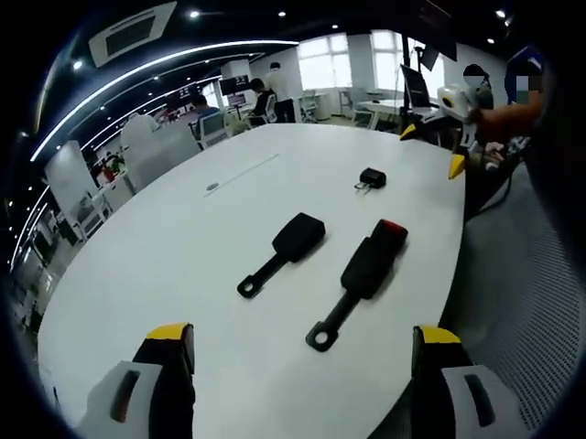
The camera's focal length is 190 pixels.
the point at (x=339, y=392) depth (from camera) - 14.9 cm
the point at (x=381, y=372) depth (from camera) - 15.6 cm
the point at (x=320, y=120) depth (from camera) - 385.5 cm
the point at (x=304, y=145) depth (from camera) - 65.2 cm
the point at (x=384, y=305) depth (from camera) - 21.4 cm
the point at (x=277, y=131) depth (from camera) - 89.9 cm
